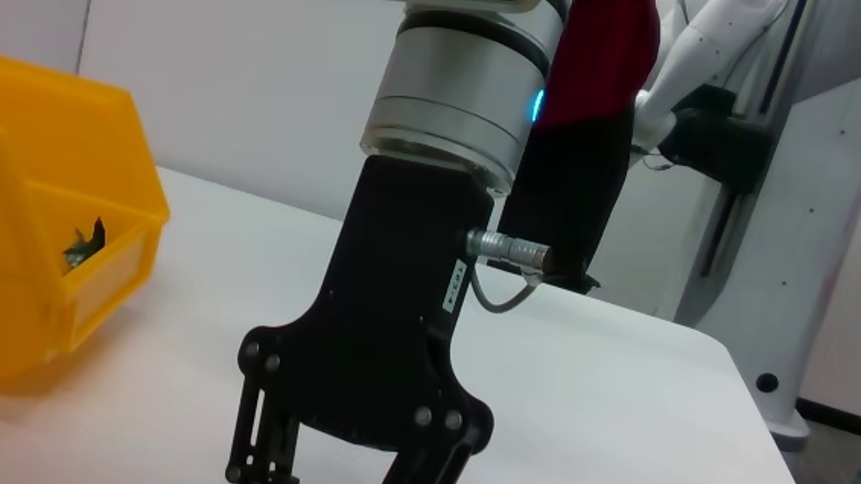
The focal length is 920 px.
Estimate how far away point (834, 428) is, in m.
2.808
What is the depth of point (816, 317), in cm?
192.3
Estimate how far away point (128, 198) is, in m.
0.494
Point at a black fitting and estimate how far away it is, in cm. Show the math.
Location: (747, 133)
Endpoints: (673, 114), (769, 160)
Apparent size = √((769 - 673)² + (160 - 114)²) = 106 px
Real size ≈ 22.0 cm
Distance from the camera = focal length · real size / apparent size = 920 · 22.0 / 106 = 190.9 cm
